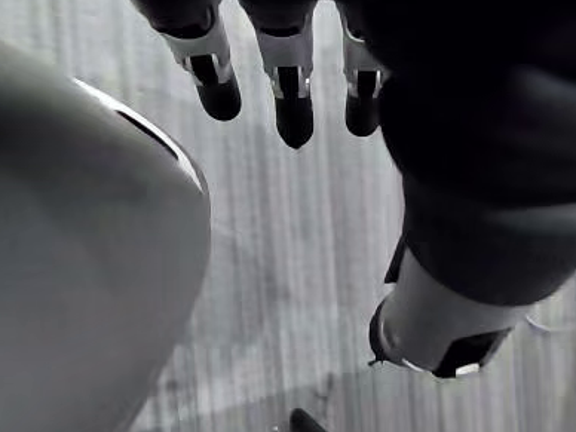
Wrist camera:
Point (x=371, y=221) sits 68 centimetres from the camera.
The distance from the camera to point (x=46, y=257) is 14 centimetres.
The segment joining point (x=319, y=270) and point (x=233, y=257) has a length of 13 centimetres.
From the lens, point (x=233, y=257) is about 62 centimetres away.
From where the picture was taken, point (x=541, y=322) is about 80 centimetres away.
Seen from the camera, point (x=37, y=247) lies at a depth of 14 centimetres.
